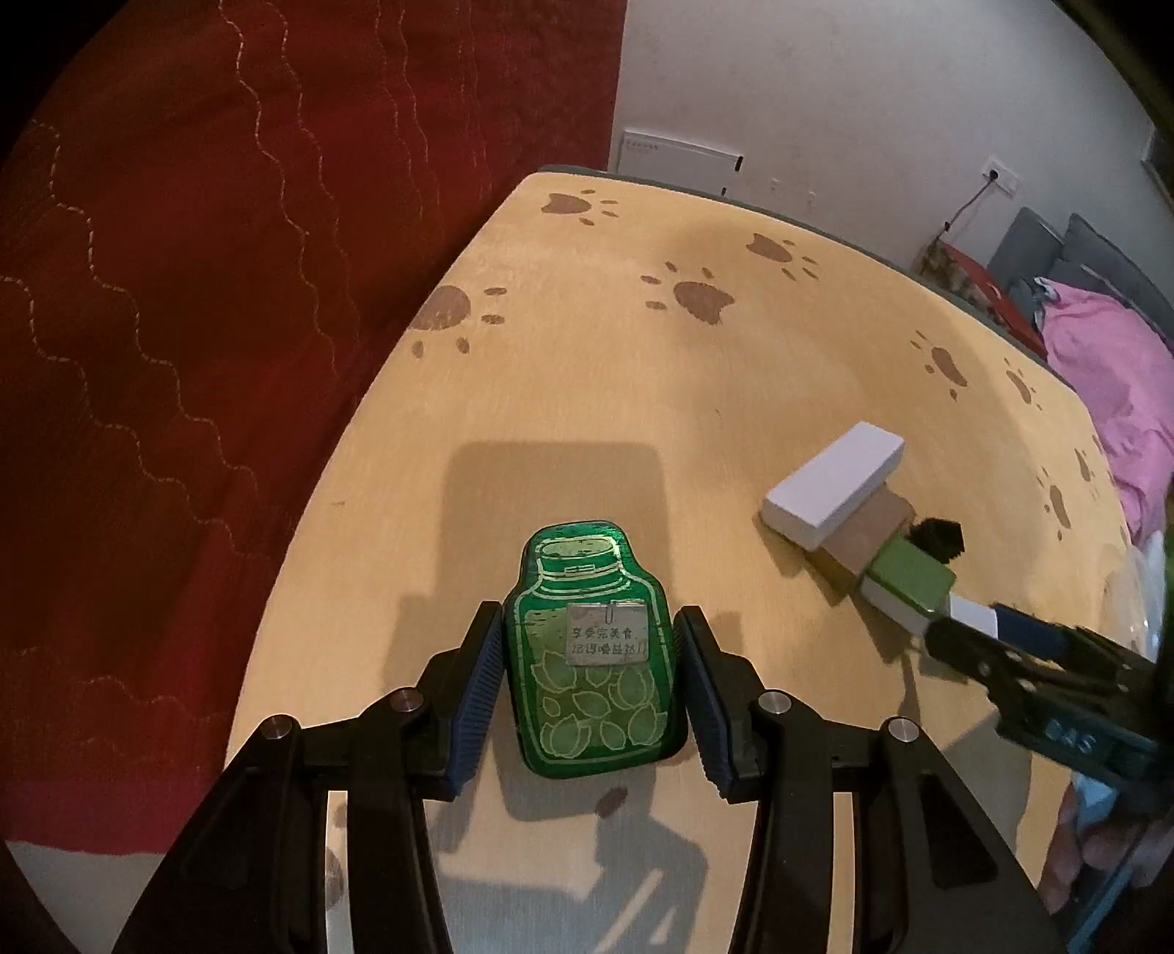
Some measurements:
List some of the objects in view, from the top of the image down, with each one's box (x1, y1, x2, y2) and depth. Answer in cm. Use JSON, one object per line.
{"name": "white rectangular block", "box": [761, 422, 904, 551], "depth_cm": 17.1}
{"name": "brown block", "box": [809, 484, 914, 594], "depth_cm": 17.0}
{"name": "small black object", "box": [908, 517, 965, 564], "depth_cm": 16.9}
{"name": "green and white block", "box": [860, 536, 956, 636], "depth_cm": 15.5}
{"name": "white rectangular block", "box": [859, 575, 930, 636], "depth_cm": 16.1}

